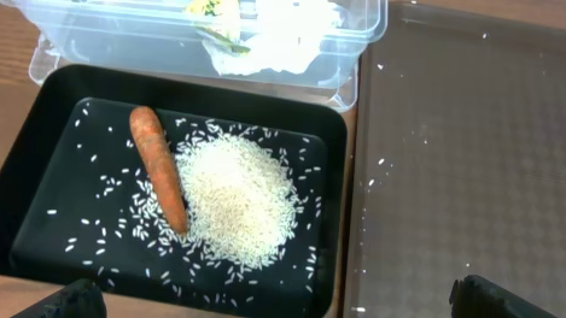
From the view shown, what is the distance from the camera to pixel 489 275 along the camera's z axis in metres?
0.341

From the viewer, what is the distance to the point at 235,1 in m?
0.393

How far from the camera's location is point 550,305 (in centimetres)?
33.5

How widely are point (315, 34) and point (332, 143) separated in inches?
4.22

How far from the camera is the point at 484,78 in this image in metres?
0.433

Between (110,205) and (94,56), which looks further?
(94,56)

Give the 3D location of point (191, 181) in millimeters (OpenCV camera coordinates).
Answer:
(-82, 20, 350)

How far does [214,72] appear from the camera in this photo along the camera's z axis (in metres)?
0.385

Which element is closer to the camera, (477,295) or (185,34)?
(477,295)

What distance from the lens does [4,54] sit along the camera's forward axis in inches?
15.46

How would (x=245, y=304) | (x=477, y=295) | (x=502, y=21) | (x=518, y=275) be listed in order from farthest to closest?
(x=502, y=21) → (x=518, y=275) → (x=245, y=304) → (x=477, y=295)

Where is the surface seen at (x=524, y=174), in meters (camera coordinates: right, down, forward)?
(0.237, 0.015, 0.387)

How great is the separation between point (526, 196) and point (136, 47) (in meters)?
0.391

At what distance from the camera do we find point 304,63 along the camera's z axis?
35.6cm

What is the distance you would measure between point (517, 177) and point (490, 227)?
0.209 feet

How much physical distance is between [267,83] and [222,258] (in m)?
0.177

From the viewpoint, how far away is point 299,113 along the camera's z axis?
1.191 ft

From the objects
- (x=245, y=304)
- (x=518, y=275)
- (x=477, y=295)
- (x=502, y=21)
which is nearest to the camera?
(x=477, y=295)

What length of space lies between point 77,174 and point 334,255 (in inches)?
9.24

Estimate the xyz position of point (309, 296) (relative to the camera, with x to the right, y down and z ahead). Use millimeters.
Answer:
(22, 113, 319)

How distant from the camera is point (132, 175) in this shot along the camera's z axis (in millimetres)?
348

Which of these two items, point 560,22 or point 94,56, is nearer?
point 94,56

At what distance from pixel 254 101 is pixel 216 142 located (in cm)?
5.3
